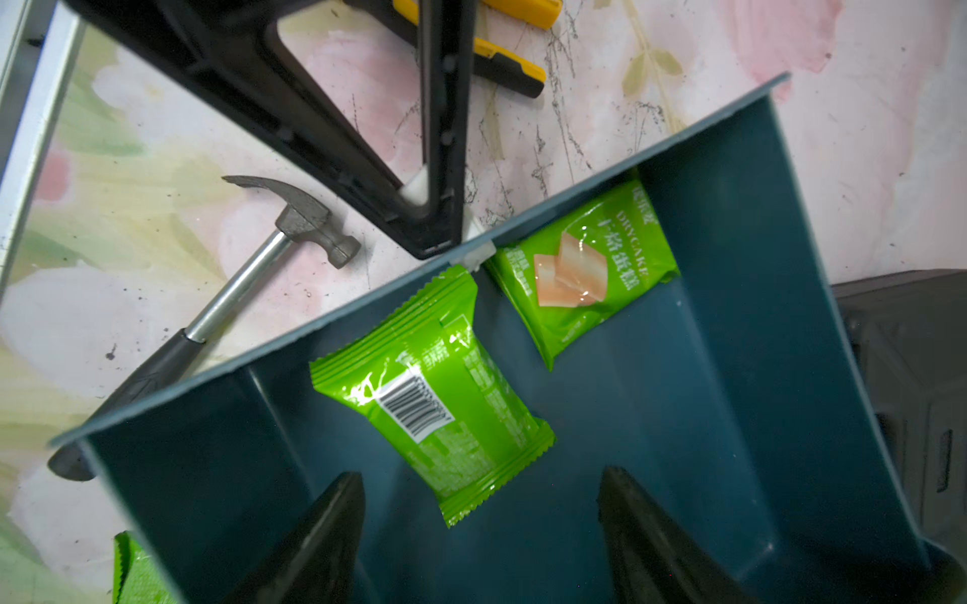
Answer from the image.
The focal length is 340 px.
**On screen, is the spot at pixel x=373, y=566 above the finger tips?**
No.

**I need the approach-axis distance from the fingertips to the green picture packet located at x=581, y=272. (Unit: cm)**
Approximately 5.8 cm.

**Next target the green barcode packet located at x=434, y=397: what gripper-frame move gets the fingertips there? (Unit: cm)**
Head 1.4 cm to the left, 1.6 cm up and 1.7 cm forward.

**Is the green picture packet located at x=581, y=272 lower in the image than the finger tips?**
No.

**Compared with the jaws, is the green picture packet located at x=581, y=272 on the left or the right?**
That's right.

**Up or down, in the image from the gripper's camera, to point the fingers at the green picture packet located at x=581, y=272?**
Camera frame says up.

